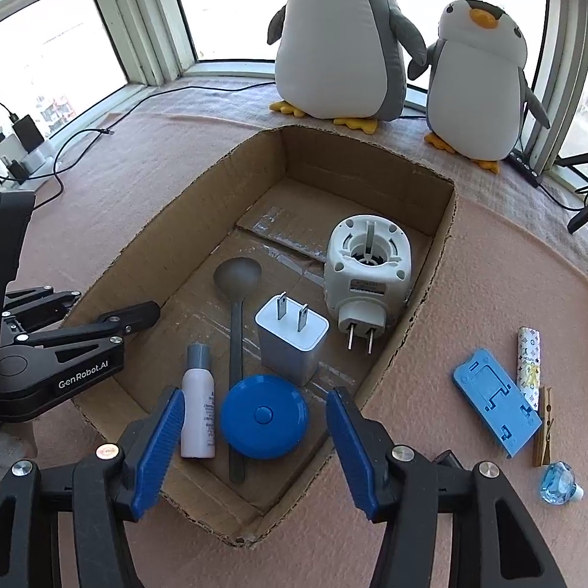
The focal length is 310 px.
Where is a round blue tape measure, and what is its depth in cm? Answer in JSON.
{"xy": [265, 413], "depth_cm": 16.6}
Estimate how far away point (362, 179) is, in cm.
23.3
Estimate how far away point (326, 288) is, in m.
0.181
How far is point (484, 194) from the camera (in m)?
0.247
